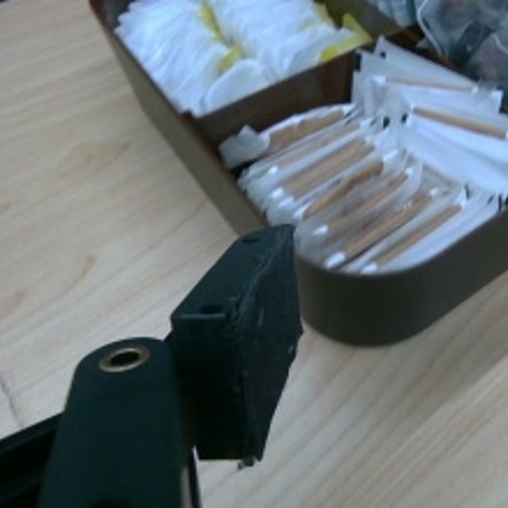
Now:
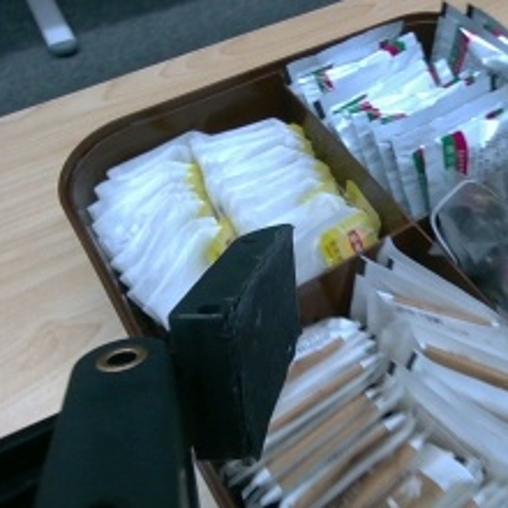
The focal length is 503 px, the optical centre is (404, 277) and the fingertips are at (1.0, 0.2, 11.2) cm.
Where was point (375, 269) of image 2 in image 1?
[369, 60]
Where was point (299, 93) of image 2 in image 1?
out of view
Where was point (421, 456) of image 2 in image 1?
[413, 179]
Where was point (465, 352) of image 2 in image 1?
[449, 110]
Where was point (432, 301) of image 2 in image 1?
[420, 80]
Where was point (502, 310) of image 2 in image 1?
[481, 79]
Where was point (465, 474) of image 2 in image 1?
[450, 189]
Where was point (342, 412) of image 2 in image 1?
[344, 150]
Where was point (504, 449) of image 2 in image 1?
[484, 175]
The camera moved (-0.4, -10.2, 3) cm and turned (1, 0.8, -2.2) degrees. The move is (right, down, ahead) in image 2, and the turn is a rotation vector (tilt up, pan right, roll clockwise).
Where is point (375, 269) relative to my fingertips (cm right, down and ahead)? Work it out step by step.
Match in image 1: (369, 60)
Lens distortion: small
Without the rotation = (369, 60) rotated by (-1, -0.8, 2.2) degrees = (370, 69)
Shift in y = 69 − 269 = -200 px
Pixels from centre = 69 − 277 = -208 px
Depth = (focal length × move down − pixels from centre × move ahead) / shift = (503 × (-10.2) − (-208) × 3) / (-200) = (-5130.6 − (-624)) / (-200) = -4506.6 / (-200) = 22.5 cm
Right of the camera = (x − centre x) × depth / focal length = (375 − 404) × 22.5 / 503 = -1.3 cm
Down from the camera = (y − centre y) × depth / focal length = (269 − 277) × 22.5 / 503 = -0.4 cm
From the fingertips = (right, down, depth) − fingertips = (-1.3, -0.4, 22.5) − (1.0, 0.2, 11.2) = (-2.3, -0.6, 11.3) cm
Between the fingers? no
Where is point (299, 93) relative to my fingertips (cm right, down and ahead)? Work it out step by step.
Match in image 1: out of view, so can't triangulate
Depth by eye ≈ 28.1 cm
Right of the camera = (x − centre x) × depth / focal length = (299 − 404) × 28.1 / 503 = -5.9 cm
Down from the camera = (y − centre y) × depth / focal length = (93 − 277) × 28.1 / 503 = -10.3 cm
From the fingertips = (right, down, depth) − fingertips = (-5.9, -10.3, 28.1) − (1.0, 0.2, 11.2) = (-6.9, -10.5, 16.9) cm
Between the fingers? no
